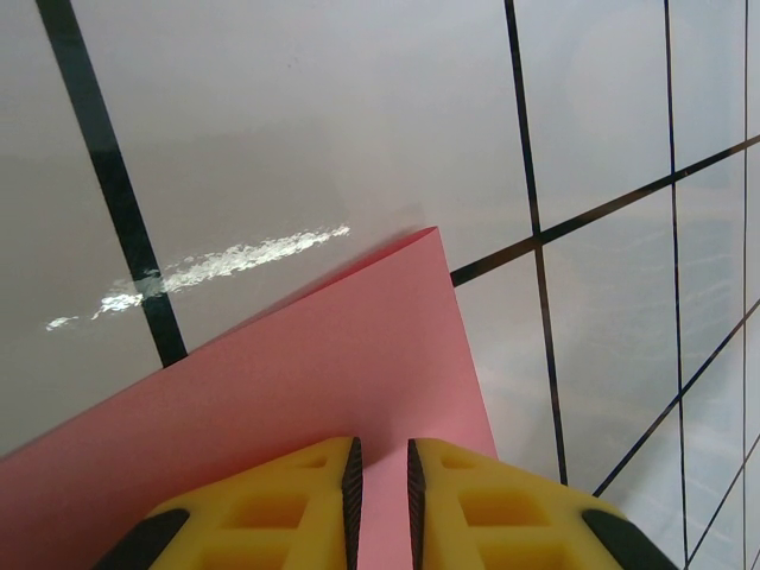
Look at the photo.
- claw tip to the paper at (x=333, y=368) distance: 0.9 in
